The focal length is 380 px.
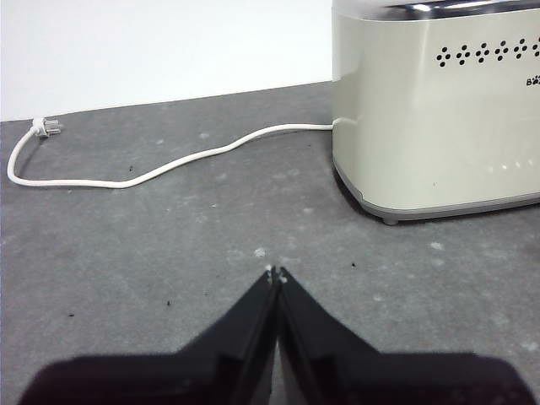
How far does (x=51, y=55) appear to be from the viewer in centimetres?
65.3

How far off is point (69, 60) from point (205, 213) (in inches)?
18.61

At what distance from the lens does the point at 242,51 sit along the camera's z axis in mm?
710

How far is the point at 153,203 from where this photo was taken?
412 millimetres

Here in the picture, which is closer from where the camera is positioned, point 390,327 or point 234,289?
point 390,327

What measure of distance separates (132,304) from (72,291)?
57 millimetres

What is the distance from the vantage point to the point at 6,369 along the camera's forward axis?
0.249m

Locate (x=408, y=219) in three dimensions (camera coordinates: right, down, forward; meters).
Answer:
(0.119, 0.015, 0.345)

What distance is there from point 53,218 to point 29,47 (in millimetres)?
406

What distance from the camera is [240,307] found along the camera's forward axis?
0.100m

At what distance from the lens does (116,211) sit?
404mm

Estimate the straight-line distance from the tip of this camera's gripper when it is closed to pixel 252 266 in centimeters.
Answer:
18.3

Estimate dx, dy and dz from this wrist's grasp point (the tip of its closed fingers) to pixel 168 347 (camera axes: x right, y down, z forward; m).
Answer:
(-0.071, 0.068, 0.121)

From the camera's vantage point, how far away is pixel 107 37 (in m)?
0.657

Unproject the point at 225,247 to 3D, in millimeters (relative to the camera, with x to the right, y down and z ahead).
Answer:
(-45, 39, 337)

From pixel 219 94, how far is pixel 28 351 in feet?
1.889

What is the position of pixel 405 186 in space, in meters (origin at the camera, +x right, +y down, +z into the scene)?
(0.104, -0.014, 0.309)

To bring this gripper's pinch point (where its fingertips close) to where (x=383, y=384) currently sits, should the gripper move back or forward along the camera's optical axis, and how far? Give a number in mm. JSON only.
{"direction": "back", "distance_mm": 80}

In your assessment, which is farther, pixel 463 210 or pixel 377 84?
pixel 463 210

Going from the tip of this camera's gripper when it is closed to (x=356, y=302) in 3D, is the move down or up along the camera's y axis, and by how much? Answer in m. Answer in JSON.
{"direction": "down", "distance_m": 0.043}

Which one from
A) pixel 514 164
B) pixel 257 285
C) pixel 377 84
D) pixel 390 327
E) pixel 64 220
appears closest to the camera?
pixel 257 285

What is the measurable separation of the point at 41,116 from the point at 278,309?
75.4 centimetres

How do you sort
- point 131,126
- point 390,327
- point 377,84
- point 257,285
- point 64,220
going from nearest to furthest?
1. point 257,285
2. point 390,327
3. point 377,84
4. point 64,220
5. point 131,126

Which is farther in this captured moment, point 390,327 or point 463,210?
point 463,210

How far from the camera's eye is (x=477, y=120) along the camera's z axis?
0.279 meters

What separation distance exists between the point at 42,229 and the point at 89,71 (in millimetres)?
402

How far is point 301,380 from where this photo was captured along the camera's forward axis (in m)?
0.084
